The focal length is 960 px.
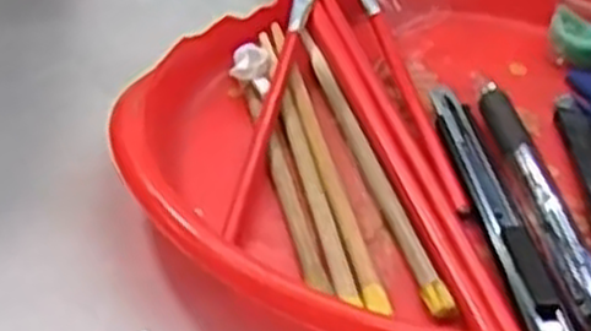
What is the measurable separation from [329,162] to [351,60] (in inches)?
2.58

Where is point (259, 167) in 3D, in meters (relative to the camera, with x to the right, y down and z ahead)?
(-0.013, 0.001, 0.349)

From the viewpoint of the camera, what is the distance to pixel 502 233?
326 mm

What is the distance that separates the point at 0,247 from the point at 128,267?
46 mm

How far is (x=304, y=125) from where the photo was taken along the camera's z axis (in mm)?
371

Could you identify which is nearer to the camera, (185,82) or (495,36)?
(185,82)

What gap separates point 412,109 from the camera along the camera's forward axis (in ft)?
1.258

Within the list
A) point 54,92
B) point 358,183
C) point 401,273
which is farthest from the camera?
point 54,92

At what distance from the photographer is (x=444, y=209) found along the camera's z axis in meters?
0.338

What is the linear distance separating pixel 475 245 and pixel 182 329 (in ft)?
0.334

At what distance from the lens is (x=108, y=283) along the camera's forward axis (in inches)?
12.42

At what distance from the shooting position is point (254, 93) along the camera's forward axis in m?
0.386

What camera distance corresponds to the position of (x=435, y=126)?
37.5 cm

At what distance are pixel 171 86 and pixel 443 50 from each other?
128 millimetres

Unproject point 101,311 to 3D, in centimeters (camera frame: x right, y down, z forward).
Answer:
(-6.2, 4.7, 30.4)

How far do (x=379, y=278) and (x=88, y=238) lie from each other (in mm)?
101

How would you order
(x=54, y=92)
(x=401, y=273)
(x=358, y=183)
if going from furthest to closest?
1. (x=54, y=92)
2. (x=358, y=183)
3. (x=401, y=273)

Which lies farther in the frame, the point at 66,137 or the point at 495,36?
the point at 495,36

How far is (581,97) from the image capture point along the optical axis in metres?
0.399

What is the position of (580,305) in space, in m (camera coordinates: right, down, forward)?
(0.085, 0.042, 0.297)

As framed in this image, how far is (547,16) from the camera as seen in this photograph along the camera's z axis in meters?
0.432

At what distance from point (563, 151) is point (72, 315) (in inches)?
7.56
